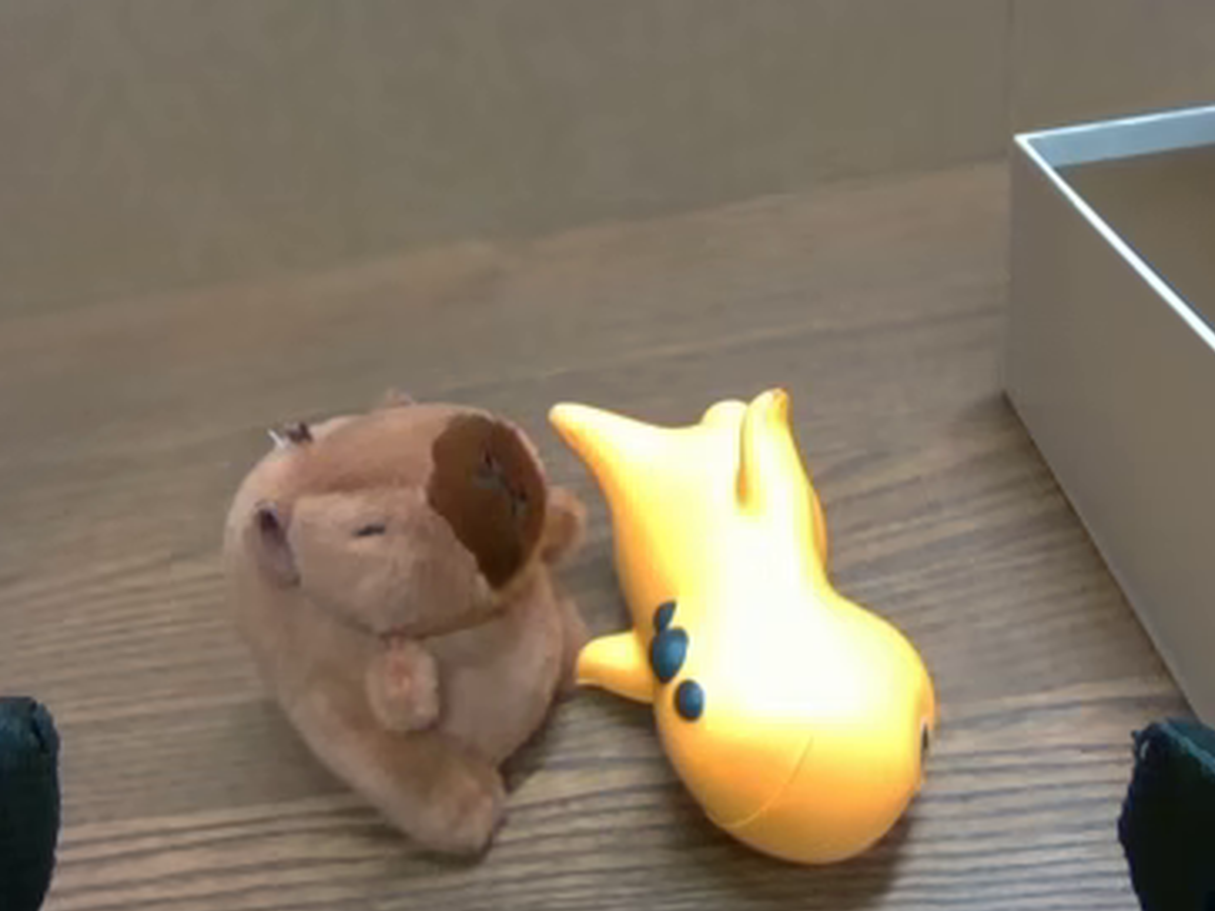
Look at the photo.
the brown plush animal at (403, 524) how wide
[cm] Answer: 10 centimeters
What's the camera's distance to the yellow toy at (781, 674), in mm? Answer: 237 millimeters
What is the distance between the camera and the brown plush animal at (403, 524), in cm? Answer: 25 centimeters
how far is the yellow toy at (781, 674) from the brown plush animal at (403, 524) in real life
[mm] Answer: 90 millimeters
